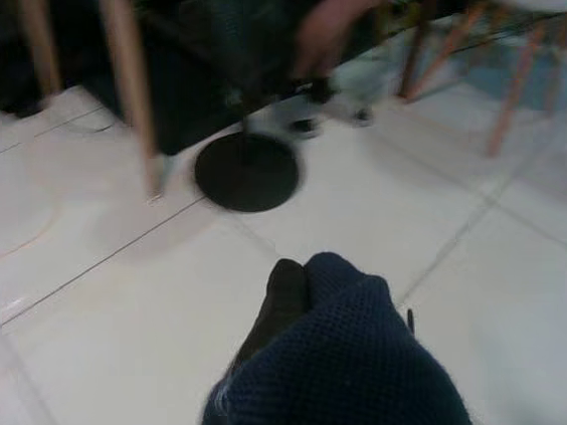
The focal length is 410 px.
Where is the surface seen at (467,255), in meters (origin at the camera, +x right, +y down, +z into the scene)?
(0.434, 0.102, 0.958)

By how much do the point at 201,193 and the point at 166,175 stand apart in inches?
4.79

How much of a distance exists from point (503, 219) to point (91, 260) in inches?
39.38

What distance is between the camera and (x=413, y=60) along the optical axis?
4.093 ft

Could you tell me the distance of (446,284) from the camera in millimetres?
909

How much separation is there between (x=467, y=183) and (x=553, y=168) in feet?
0.891

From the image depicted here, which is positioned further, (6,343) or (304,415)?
(6,343)

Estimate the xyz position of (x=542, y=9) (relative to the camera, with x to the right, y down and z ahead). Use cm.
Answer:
(61.3, -48.1, 98.4)

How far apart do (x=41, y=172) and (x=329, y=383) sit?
1.222 meters

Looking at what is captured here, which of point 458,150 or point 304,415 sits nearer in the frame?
point 304,415

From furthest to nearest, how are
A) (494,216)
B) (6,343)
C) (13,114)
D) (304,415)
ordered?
(13,114) > (494,216) > (6,343) > (304,415)

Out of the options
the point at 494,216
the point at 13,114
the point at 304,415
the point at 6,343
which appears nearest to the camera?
the point at 304,415

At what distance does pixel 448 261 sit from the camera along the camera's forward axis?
94.6 centimetres

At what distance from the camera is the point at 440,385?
7.3 centimetres

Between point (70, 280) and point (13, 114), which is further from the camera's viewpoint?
point (13, 114)

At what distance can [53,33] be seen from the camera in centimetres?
119.2

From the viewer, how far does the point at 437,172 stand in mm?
1125

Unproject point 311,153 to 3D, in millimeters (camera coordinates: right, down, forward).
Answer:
(79, -166, 1155)

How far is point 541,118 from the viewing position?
1302mm

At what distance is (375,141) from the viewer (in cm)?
119.9

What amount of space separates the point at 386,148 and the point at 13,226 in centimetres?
99.4

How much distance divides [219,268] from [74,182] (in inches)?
19.01

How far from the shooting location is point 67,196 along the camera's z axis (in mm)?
1040
